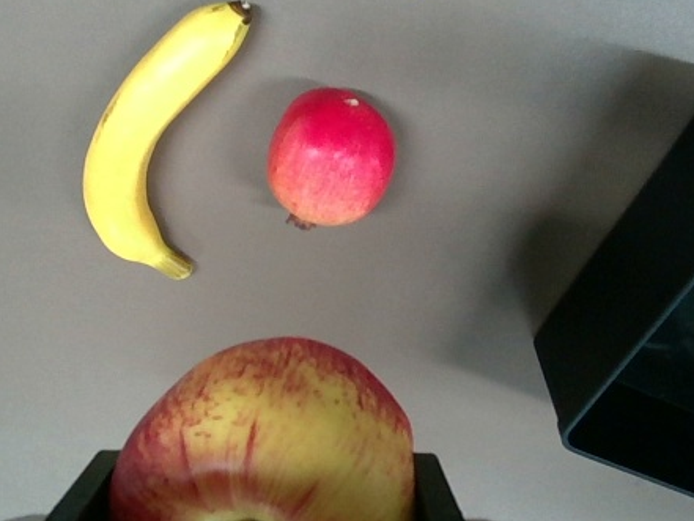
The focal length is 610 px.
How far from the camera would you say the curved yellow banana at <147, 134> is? About 361 millimetres
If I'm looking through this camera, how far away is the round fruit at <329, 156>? About 335 millimetres
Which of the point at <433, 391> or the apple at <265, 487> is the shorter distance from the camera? The apple at <265, 487>
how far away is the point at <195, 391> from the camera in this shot About 132 millimetres
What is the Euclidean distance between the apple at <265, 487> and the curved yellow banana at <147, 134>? About 289 millimetres
